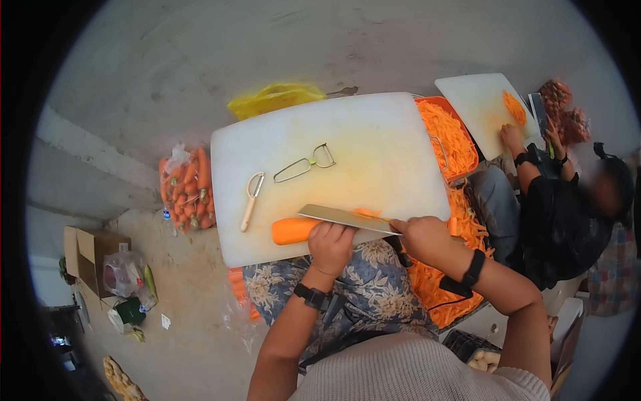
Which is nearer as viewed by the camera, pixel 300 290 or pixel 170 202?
pixel 300 290

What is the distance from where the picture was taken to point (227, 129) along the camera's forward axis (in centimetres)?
43.2

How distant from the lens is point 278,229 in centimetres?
38.7

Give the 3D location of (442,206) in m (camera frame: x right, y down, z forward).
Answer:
(0.247, -0.015, 0.444)

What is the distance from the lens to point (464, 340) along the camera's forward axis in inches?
26.92

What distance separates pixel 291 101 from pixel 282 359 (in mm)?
774

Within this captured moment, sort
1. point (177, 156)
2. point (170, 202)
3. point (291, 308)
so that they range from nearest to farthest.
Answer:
point (291, 308), point (177, 156), point (170, 202)

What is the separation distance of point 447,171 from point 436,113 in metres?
0.198

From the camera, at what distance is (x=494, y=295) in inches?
9.47

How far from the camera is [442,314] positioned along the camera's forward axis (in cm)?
57.2

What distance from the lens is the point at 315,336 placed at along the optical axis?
433 millimetres

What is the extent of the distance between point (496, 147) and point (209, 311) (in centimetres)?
142.5

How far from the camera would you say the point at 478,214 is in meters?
0.628

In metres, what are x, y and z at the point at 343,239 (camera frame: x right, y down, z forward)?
(0.008, 0.049, 0.368)

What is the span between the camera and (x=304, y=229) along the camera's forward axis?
0.390 metres

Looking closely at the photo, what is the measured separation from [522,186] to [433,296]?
45.3 cm

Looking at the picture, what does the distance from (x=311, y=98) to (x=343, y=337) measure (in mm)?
715

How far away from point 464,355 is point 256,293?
34.05 inches

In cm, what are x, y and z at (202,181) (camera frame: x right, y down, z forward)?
(-54.6, -12.5, 68.3)

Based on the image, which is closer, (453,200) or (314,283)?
(314,283)

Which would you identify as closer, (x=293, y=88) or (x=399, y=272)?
(x=399, y=272)

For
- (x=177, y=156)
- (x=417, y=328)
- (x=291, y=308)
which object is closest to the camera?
(x=291, y=308)

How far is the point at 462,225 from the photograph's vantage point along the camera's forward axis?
2.035ft
